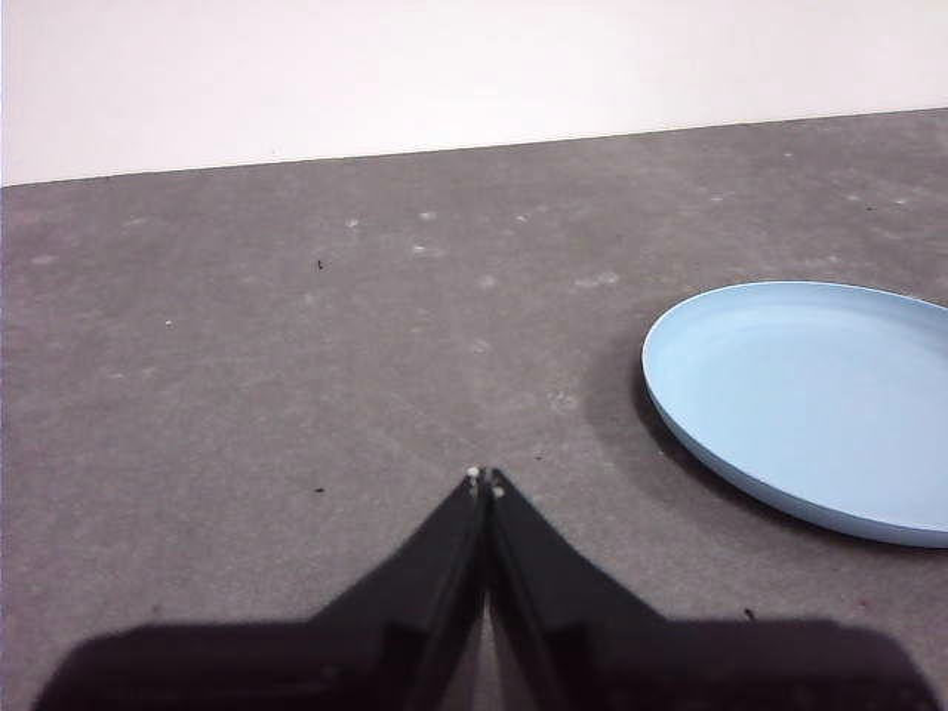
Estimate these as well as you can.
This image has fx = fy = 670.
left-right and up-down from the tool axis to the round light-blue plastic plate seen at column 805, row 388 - right: 16.5 cm / down: 6.6 cm
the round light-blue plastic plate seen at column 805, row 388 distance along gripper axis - 20.7 cm
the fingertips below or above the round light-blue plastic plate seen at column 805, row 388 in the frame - below
